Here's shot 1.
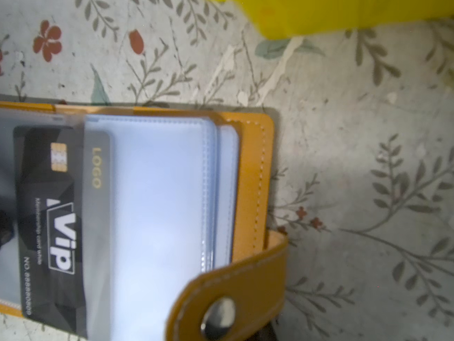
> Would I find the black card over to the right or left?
left
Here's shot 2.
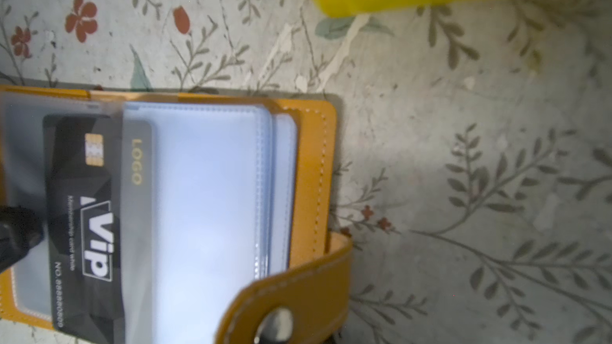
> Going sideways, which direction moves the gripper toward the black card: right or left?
left
